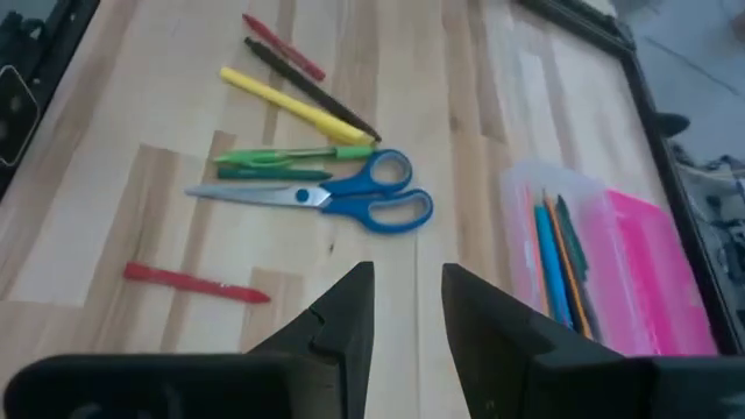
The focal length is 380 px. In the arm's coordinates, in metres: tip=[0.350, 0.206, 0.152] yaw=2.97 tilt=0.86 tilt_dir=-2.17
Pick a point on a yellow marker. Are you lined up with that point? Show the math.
Yellow marker: at (330, 123)
Spot straight below the gripper: (276, 328)
Offset right in the picture ≈ 0.027 m
Offset up in the picture ≈ 0.169 m
Picture right, in the arm's axes = (cos(yaw), sin(yaw)) = (cos(2.97), sin(2.97)) = (-0.985, 0.171)
Picture up, in the arm's axes = (-sin(yaw), cos(yaw)) = (-0.171, -0.985)
Move = offset right × picture right + offset up × picture up = 0.027 × (-0.985, 0.171) + 0.169 × (-0.171, -0.985) = (-0.055, -0.162) m
Target = tip + move = (0.350, 0.206) + (-0.055, -0.162) = (0.295, 0.044) m
Length of the move = √((-0.055)² + (-0.162)²) = 0.171 m
Lined up (within 0.02 m)? 0.171 ≥ 0.02, so no
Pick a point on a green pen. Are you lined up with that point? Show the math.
Green pen: at (245, 157)
Spot straight below the gripper: (276, 328)
Offset right in the picture ≈ -0.037 m
Offset up in the picture ≈ 0.118 m
Picture right, in the arm's axes = (cos(yaw), sin(yaw)) = (cos(2.97), sin(2.97)) = (-0.985, 0.171)
Picture up, in the arm's axes = (-sin(yaw), cos(yaw)) = (-0.171, -0.985)
Move = offset right × picture right + offset up × picture up = -0.037 × (-0.985, 0.171) + 0.118 × (-0.171, -0.985) = (0.016, -0.123) m
Target = tip + move = (0.350, 0.206) + (0.016, -0.123) = (0.366, 0.083) m
Length of the move = √(0.016² + (-0.123)²) = 0.124 m
Lined up (within 0.02 m)? 0.124 ≥ 0.02, so no
